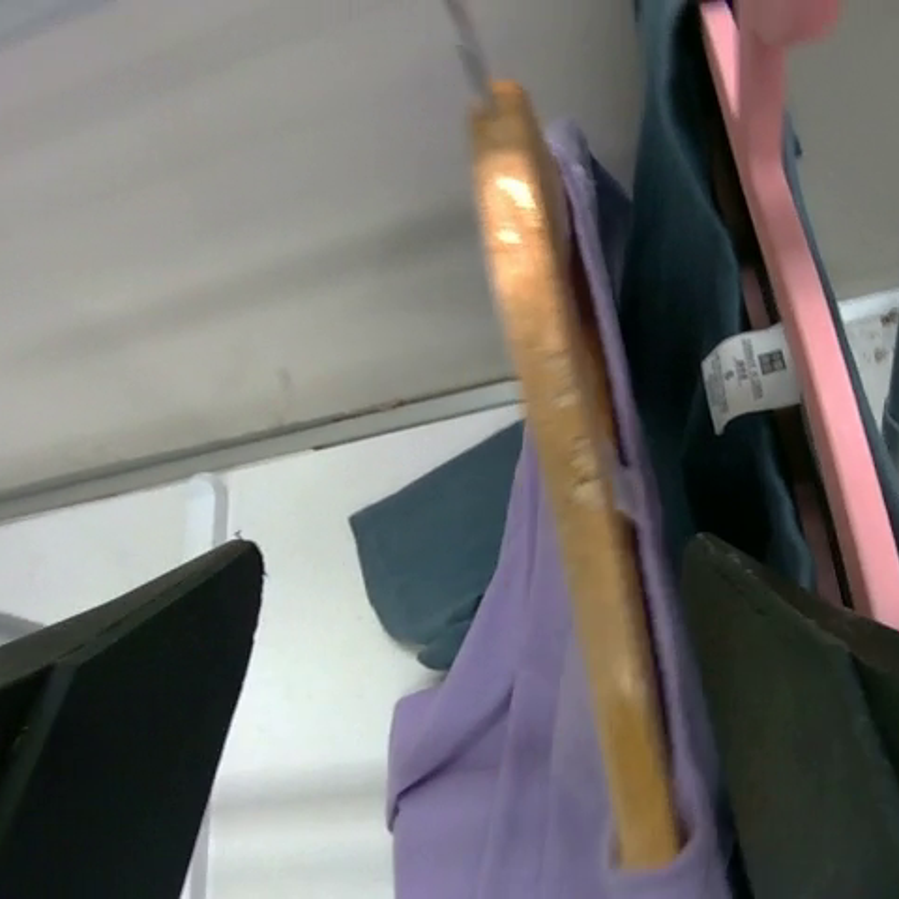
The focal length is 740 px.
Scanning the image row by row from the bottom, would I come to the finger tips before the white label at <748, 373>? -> Yes.
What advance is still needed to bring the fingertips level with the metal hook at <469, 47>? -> 354 millimeters.
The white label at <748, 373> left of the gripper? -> No.
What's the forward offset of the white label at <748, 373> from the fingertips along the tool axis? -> 72 millimeters.
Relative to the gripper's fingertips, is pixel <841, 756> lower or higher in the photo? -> Lower.
